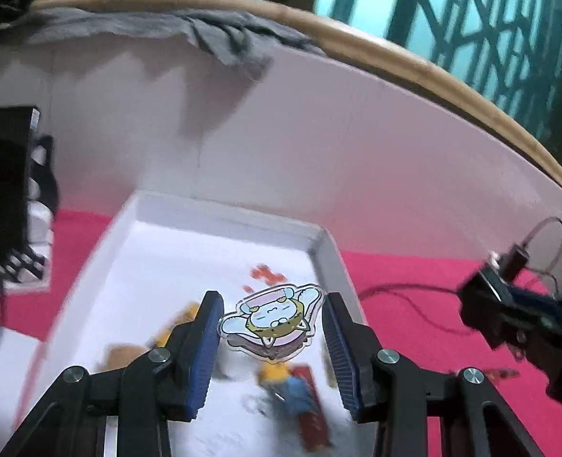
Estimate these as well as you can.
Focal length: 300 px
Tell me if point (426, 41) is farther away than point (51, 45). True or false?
True
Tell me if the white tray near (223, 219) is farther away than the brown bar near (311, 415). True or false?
True
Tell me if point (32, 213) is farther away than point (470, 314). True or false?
True
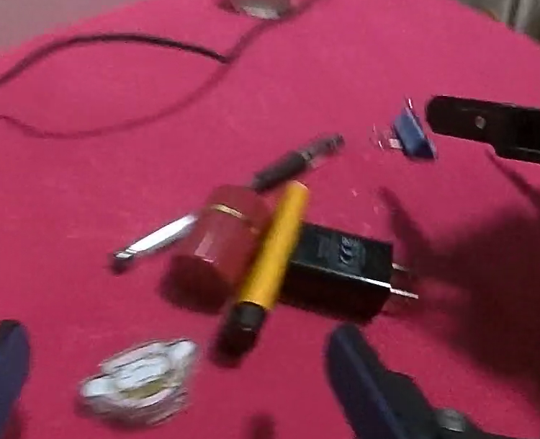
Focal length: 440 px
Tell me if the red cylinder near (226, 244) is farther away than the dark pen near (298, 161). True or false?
False
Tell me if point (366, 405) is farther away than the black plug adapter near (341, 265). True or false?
False
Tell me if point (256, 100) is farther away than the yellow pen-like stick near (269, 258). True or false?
True
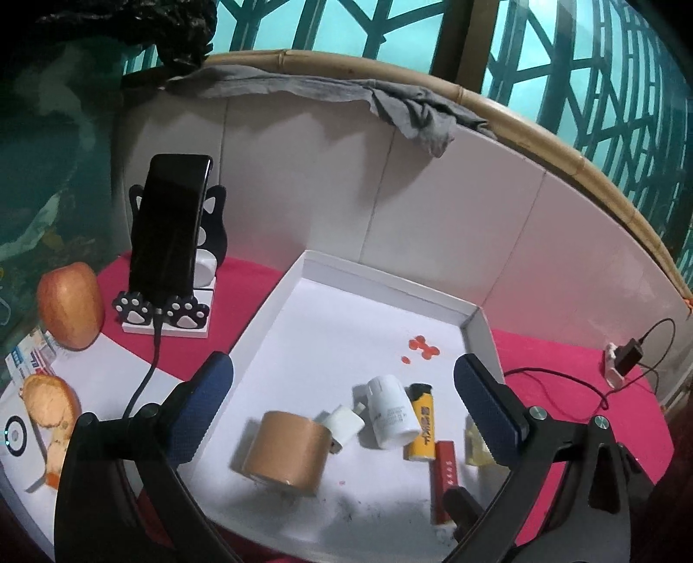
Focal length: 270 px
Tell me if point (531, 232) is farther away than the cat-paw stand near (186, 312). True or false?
True
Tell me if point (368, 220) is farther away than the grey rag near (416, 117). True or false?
True
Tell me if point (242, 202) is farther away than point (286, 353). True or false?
True
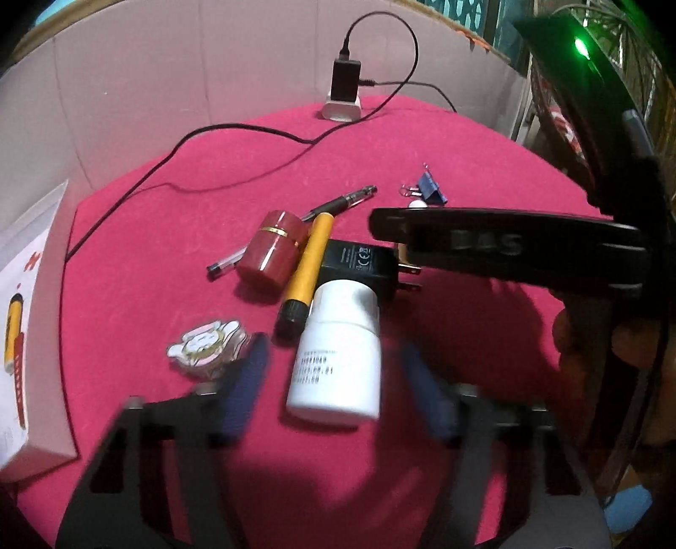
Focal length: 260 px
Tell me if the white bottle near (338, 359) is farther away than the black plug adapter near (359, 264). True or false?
False
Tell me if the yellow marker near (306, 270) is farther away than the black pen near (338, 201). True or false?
False
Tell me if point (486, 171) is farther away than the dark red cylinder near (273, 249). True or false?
True
